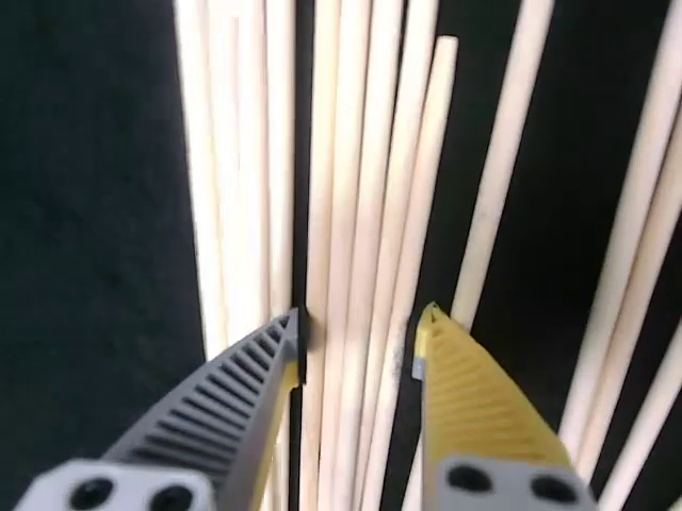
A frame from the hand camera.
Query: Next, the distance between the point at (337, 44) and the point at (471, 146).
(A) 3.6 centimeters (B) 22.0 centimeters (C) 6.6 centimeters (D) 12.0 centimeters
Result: A
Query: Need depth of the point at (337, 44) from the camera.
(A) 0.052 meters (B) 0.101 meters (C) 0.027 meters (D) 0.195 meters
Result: B
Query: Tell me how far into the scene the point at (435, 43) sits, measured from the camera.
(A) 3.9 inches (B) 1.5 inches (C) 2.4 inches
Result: A
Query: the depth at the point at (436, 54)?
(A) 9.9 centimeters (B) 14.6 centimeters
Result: A
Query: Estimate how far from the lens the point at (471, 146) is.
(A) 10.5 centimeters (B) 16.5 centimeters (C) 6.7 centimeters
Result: A
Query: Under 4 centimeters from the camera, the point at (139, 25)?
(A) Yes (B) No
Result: B
